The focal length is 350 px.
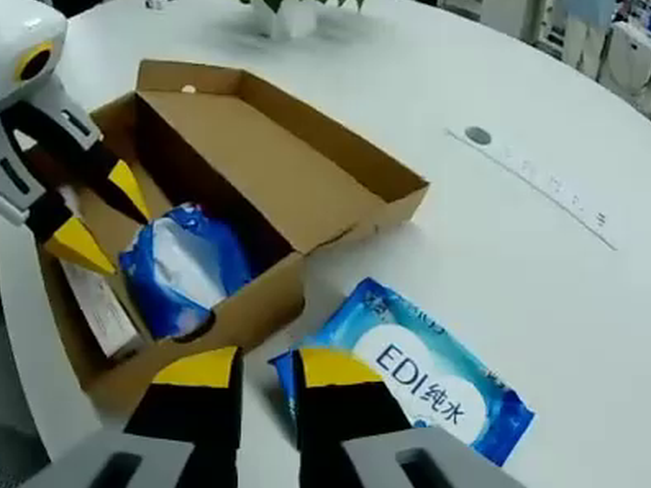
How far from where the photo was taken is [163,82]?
1.130 feet

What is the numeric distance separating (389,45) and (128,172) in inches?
23.84

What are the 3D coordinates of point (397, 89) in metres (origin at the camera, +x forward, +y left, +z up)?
(0.498, -0.121, 0.238)

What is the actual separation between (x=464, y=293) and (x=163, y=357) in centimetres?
24.7

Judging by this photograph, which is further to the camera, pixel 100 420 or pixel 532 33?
pixel 532 33

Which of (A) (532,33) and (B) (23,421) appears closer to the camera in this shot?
(B) (23,421)

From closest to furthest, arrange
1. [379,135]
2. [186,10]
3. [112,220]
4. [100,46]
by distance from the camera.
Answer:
1. [112,220]
2. [379,135]
3. [100,46]
4. [186,10]

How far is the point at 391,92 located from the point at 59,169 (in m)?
0.472

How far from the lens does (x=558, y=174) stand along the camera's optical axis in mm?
396

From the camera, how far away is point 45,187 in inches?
6.03

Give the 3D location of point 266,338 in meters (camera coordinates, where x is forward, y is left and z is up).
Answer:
(0.257, 0.043, -0.073)

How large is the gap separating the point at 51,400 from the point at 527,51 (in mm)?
1083

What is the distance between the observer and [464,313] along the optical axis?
282 mm

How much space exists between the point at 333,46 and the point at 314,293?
1.715ft

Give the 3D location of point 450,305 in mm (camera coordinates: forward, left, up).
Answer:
(287, -110, -55)

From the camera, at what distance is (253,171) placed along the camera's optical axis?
0.874ft

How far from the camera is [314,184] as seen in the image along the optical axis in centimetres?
29.5

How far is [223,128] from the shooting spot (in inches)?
12.58

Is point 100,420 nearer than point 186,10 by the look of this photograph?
Yes

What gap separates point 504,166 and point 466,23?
2.088 ft

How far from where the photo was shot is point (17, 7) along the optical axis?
89mm

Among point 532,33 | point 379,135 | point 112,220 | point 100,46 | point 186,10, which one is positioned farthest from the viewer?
point 532,33

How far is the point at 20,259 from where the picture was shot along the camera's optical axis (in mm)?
279
